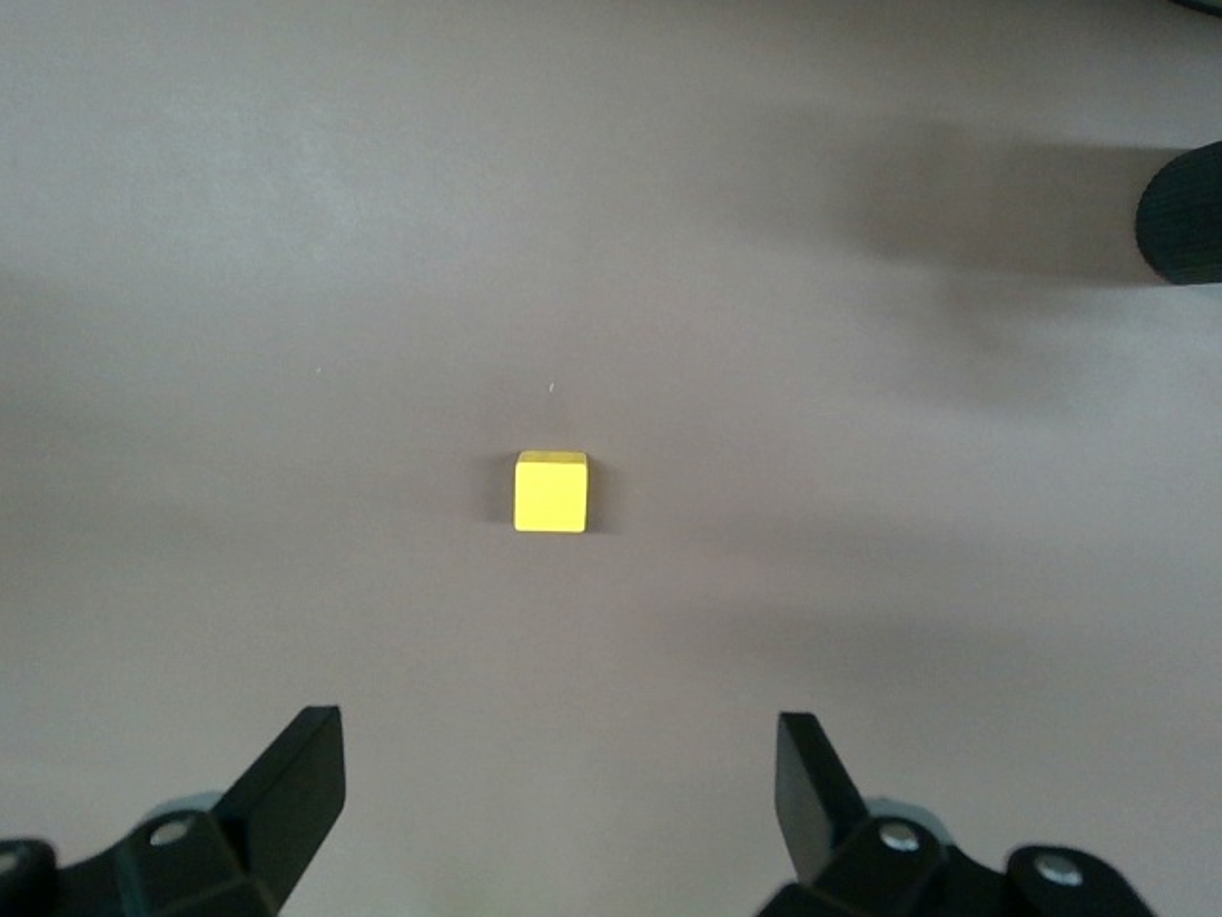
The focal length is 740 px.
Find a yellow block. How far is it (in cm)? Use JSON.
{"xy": [554, 478], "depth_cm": 51.5}
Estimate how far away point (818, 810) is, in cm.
11.7
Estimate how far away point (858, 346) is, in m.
0.548
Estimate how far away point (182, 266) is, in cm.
53.4
